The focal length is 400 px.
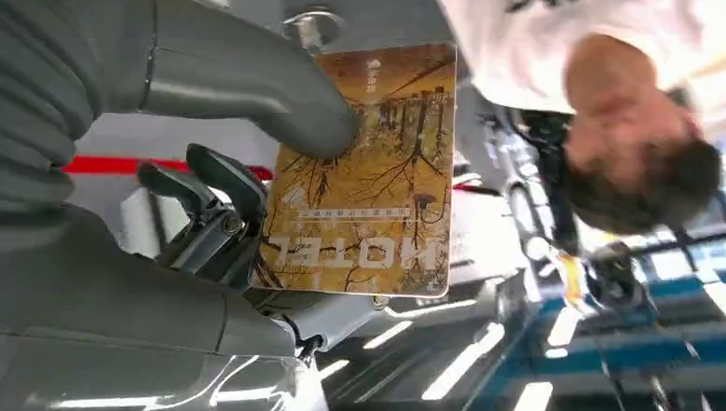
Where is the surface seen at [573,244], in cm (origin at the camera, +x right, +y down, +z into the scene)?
(88.0, 16.4, 170.6)

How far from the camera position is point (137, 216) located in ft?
12.403

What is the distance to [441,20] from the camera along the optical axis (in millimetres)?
2388

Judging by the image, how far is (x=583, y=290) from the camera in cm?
177.8

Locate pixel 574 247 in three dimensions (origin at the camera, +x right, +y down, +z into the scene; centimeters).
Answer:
(88.3, 17.5, 170.4)

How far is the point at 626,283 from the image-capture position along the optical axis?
1751 millimetres

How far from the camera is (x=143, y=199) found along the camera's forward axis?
371.6cm

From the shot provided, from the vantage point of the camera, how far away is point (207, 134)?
3.045 m

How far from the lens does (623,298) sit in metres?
1.756

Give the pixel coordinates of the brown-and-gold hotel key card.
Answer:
[361, 174]

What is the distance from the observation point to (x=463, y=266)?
7705mm
